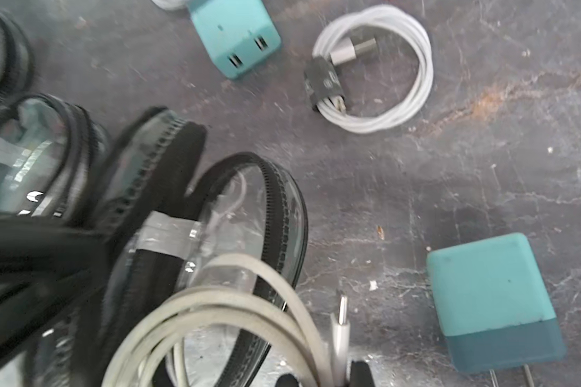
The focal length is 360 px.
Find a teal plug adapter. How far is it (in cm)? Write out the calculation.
Pixel: (494, 301)
Endpoints: (445, 339), (553, 307)
Size in the image = √((553 − 445)² + (339 − 307)²) = 113 px
True size ≈ 4.2 cm
Distance from the camera = focal length × true size / size in the image = 360 × 4.2 / 113 = 13.4 cm
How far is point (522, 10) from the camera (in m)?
0.188
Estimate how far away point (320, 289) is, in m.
0.186
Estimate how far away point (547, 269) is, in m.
0.161
